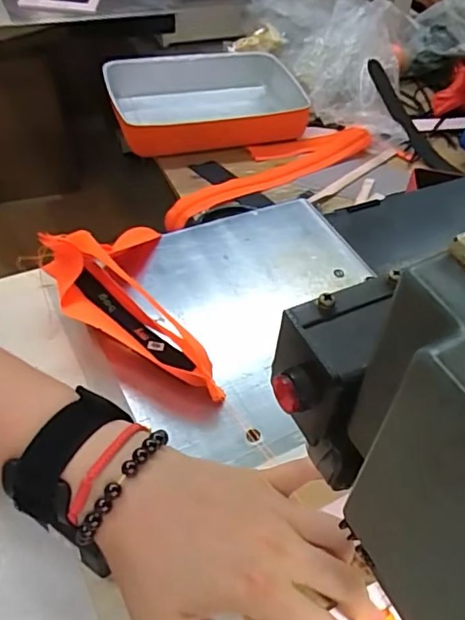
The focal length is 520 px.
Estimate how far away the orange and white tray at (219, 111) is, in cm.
77.4
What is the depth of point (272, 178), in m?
0.708
